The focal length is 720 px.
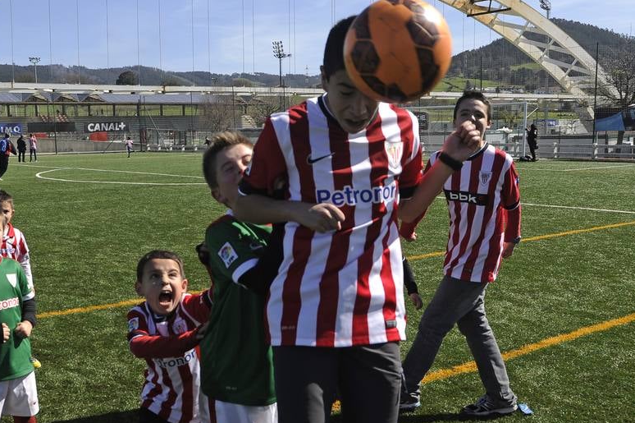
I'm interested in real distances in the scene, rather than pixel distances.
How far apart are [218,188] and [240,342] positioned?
575 mm

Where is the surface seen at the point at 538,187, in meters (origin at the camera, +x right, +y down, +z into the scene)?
(5.92, -0.63, 20.35)

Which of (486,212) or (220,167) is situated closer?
(220,167)

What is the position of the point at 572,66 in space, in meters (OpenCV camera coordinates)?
(28.03, -16.04, 84.41)

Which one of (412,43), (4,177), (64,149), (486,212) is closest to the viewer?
(412,43)

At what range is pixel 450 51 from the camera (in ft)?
7.30

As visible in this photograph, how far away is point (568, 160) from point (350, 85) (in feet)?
118

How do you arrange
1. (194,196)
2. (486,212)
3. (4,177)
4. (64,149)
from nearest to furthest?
(486,212)
(194,196)
(4,177)
(64,149)

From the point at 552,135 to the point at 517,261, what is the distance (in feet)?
151

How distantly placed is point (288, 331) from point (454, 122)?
2154 millimetres

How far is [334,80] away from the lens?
2.33m

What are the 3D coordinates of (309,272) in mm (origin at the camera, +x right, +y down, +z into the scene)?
(-28, 199, 2358)

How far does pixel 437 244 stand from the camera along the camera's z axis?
36.1 feet

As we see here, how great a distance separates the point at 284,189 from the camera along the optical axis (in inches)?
94.7

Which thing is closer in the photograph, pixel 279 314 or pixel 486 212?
pixel 279 314

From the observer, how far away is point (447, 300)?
4387 millimetres

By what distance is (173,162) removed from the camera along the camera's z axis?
35916mm

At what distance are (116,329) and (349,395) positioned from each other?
422 cm

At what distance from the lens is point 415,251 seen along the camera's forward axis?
10.4m

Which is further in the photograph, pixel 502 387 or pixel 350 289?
pixel 502 387

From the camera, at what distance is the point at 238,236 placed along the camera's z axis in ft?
8.24

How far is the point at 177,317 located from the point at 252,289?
2.20ft

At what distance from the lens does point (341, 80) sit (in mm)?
2312
